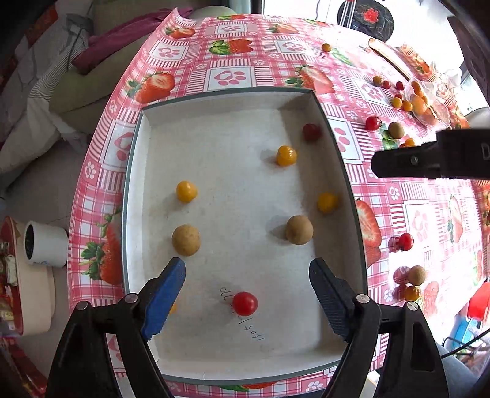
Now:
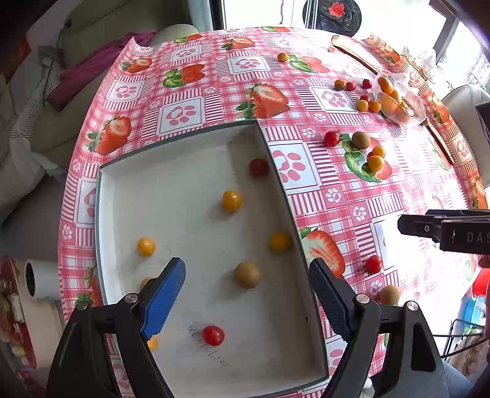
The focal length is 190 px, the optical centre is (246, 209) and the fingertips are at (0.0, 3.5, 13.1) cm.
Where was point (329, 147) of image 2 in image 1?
[369, 130]
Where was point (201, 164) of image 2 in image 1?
[253, 121]
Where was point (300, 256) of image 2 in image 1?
[351, 217]
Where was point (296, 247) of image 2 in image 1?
[347, 209]
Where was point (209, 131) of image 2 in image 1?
[264, 91]
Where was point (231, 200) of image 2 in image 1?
[287, 154]
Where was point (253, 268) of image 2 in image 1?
[307, 223]
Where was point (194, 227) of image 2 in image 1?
[242, 178]
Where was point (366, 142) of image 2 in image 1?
[400, 133]
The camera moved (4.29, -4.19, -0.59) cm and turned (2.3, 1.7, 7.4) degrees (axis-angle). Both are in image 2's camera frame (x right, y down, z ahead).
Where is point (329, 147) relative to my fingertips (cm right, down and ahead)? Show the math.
In image 1: (369, 130)
Lens distortion: too large to triangulate
Depth ~ 22.7 cm
Right of the camera ~ 11.0 cm
Down from the camera ~ -8.2 cm
Offset = (right, down, depth) - fingertips = (11.0, -8.2, 22.7) - (0.0, 3.5, 13.1) = (11.0, -11.7, 9.6) cm
Between the fingers? no
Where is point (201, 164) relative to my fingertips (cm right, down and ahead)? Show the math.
In image 1: (253, 121)
Lens distortion: small
Without the rotation = (253, 121) rotated by (-2.3, -1.7, -7.4) degrees = (237, 130)
Shift in x = 237 - 201 = 36 px
Pixels from centre = 237 - 246 = -9 px
Depth = (focal length * move right - pixels from centre * move ahead) / shift = (190 * 4.29 - (-9) * (-0.59)) / 36 = (815.1 - 5.31) / 36 = 809.79 / 36 = 22.5 cm
Right of the camera ~ -5.6 cm
Down from the camera ~ -5.5 cm
Offset = (right, down, depth) - fingertips = (-5.6, -5.5, 22.5) - (0.0, 3.5, 13.1) = (-5.6, -9.0, 9.4) cm
Between the fingers? no
